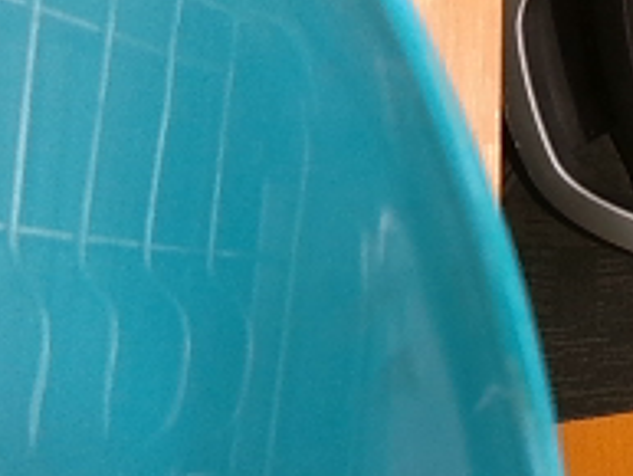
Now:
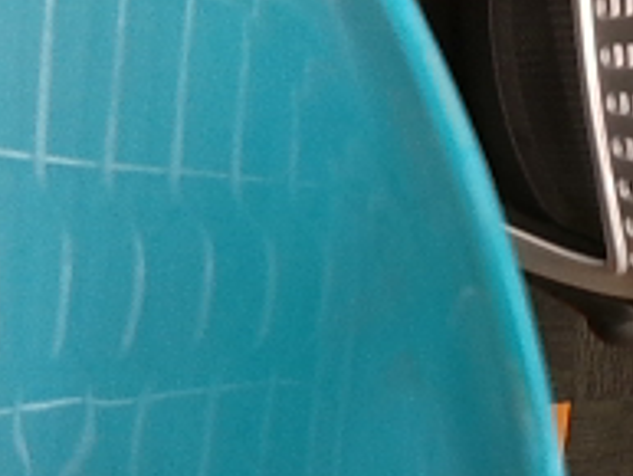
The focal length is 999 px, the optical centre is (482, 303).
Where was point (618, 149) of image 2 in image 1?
out of view
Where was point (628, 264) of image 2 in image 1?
out of view
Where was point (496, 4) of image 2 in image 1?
[631, 0]
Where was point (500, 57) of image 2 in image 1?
out of view
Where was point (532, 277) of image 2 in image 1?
out of view
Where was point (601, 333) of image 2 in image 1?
out of view
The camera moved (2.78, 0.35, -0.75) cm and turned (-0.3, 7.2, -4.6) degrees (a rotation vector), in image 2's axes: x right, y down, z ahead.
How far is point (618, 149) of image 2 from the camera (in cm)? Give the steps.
Same point in image 1: out of view, so can't triangulate
Depth ≈ 80.9 cm
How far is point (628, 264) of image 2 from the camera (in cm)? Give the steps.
Same point in image 1: out of view, so can't triangulate
Depth ≈ 89.4 cm
